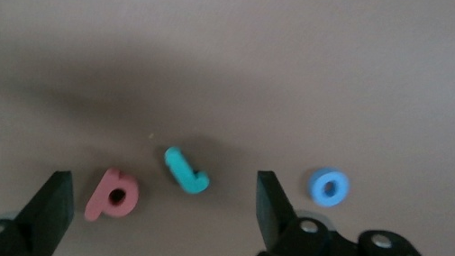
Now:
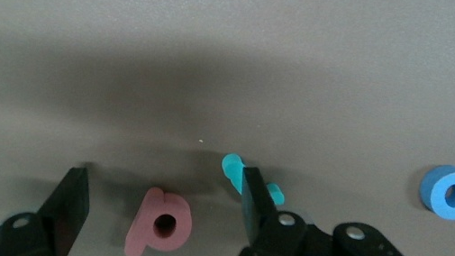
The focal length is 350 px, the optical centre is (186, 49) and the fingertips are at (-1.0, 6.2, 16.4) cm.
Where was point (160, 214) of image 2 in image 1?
[115, 188]
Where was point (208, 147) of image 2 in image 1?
[156, 140]
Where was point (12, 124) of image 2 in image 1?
[8, 112]
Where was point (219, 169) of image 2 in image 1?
[162, 157]
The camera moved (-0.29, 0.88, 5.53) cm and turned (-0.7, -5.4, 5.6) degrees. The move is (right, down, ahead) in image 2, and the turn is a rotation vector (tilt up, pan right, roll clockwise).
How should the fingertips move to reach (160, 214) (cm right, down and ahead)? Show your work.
Match in image 1: (115, 188)
Lens distortion: small
Corrected for the turn = (115, 188) rotated by (0.7, 5.4, -5.6) degrees = (162, 186)
Parallax in y = 186 - 214 = -28 px
Pixels from centre = 186 - 49 = 137 px
Depth = (focal length · move down - pixels from centre · move ahead) / parallax = (350 · 0.88 - 137 · 5.53) / (-28) = (308 - 757.61) / (-28) = -449.61 / (-28) = 16.1 cm
Right of the camera = (x - centre x) · depth / focal length = (160 - 186) · 16.1 / 350 = -1.2 cm
Down from the camera = (y - centre y) · depth / focal length = (214 - 49) · 16.1 / 350 = 7.6 cm
Offset = (right, down, depth) - fingertips = (-1.2, 7.6, 16.1) - (-1.0, 6.2, 16.4) = (-0.2, 1.4, -0.3) cm
Between the fingers? maybe
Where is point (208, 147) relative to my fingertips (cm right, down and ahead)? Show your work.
Match in image 1: (156, 140)
Lens distortion: small
Corrected for the turn = (156, 140) rotated by (0.7, 5.4, -5.6) degrees = (198, 136)
Parallax in y = 136 - 147 = -11 px
Pixels from centre = 136 - 49 = 87 px
Depth = (focal length · move down - pixels from centre · move ahead) / parallax = (350 · 0.88 - 87 · 5.53) / (-11) = (308 - 481.11) / (-11) = -173.11 / (-11) = 15.7 cm
Right of the camera = (x - centre x) · depth / focal length = (208 - 186) · 15.7 / 350 = 1.0 cm
Down from the camera = (y - centre y) · depth / focal length = (147 - 49) · 15.7 / 350 = 4.4 cm
Offset = (right, down, depth) - fingertips = (1.0, 4.4, 15.7) - (-1.0, 6.2, 16.4) = (2.0, -1.8, -0.7) cm
Between the fingers? no
